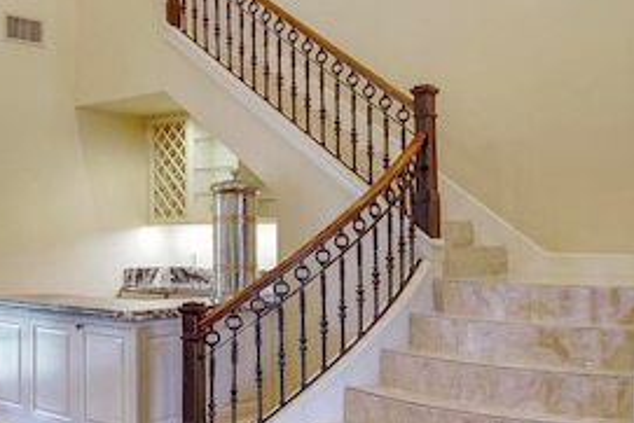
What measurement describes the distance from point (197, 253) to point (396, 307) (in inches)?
129

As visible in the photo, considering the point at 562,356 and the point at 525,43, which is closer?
the point at 562,356

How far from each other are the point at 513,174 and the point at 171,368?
2.76 m

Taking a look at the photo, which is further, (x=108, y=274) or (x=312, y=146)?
(x=108, y=274)

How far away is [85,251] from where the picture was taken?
690cm

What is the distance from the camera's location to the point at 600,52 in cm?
549

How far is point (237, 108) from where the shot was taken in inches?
226

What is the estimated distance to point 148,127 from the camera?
7.43 metres

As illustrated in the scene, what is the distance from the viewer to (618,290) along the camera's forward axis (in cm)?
416

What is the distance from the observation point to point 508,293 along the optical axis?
4.42 meters

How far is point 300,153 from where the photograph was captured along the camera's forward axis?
543 cm

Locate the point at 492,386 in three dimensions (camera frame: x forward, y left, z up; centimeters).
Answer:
(387, -80, -82)

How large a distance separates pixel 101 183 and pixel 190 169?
0.82m

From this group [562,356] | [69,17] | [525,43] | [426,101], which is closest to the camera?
[562,356]

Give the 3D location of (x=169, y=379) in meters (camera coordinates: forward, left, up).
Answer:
(4.63, 0.87, -0.98)

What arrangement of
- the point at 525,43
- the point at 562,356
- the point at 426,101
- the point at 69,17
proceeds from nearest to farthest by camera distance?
the point at 562,356 < the point at 426,101 < the point at 525,43 < the point at 69,17

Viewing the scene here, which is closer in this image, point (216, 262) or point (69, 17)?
point (216, 262)

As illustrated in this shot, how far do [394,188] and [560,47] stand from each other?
1790mm

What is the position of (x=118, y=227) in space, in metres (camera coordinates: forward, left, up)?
(7.16, 1.81, -0.15)

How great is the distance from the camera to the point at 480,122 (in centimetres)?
596

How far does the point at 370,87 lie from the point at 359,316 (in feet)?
6.57

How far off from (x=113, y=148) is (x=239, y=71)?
1.74 metres

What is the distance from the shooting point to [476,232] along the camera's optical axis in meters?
5.79
